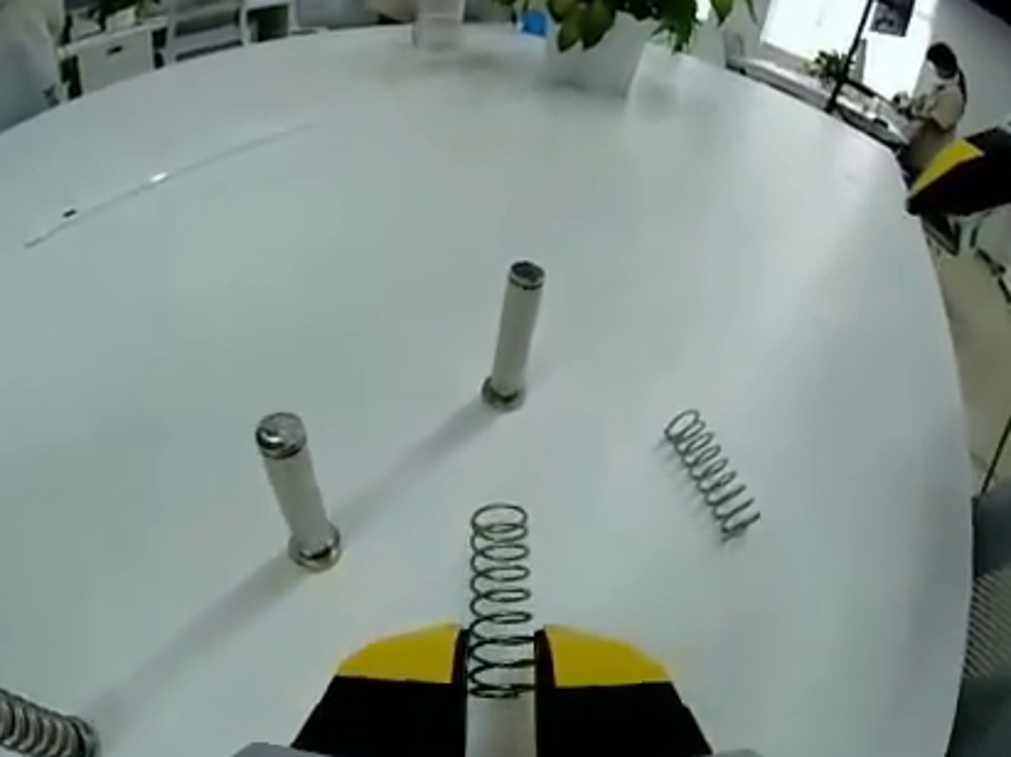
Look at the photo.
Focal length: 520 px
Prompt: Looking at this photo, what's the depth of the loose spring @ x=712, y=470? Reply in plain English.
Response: From the viewpoint of this photo, the loose spring @ x=712, y=470 is 7.4 inches away.

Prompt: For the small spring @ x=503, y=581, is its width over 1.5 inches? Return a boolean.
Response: False

